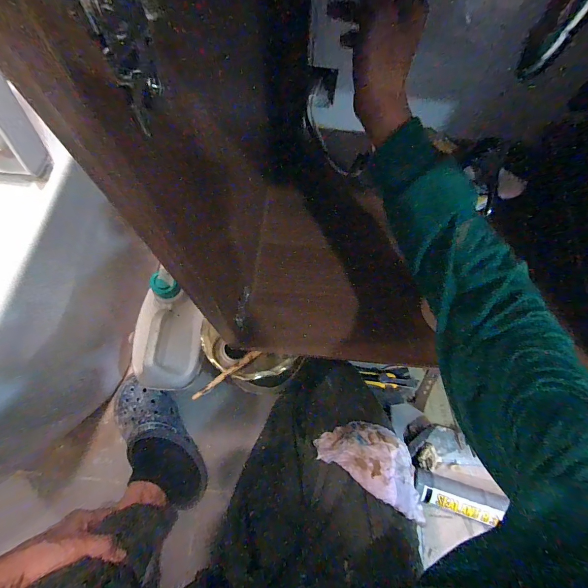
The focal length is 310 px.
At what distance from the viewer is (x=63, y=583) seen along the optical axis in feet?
1.116

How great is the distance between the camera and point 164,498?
1.566 feet

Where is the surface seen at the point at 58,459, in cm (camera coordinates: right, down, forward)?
(-41.2, 29.0, 54.6)

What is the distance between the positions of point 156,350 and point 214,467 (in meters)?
0.285

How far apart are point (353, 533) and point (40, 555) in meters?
0.381

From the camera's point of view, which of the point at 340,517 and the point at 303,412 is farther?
the point at 303,412

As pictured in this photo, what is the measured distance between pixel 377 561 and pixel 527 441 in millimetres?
285

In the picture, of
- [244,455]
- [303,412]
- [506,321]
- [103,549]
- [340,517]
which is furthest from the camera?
[244,455]

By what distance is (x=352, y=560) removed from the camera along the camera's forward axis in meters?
0.420

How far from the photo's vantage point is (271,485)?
0.524 meters

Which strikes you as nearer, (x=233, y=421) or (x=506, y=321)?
(x=506, y=321)

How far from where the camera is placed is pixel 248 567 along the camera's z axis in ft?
1.526

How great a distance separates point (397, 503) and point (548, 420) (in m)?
0.270

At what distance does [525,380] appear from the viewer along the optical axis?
0.267 meters

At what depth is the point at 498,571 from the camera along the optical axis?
27.5 cm

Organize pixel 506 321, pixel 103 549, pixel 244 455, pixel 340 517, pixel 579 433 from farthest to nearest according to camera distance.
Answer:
pixel 244 455 > pixel 340 517 > pixel 103 549 > pixel 506 321 > pixel 579 433

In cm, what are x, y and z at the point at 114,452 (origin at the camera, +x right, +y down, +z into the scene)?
(-33.7, 29.7, 58.5)

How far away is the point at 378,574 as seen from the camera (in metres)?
0.407

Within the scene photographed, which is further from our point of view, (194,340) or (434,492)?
(434,492)

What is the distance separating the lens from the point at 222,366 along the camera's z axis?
0.440 meters

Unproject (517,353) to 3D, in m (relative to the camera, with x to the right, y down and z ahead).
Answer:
(0.195, 0.052, 0.272)

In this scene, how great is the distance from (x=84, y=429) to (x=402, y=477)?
55.5cm

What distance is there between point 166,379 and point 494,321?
40.3 cm
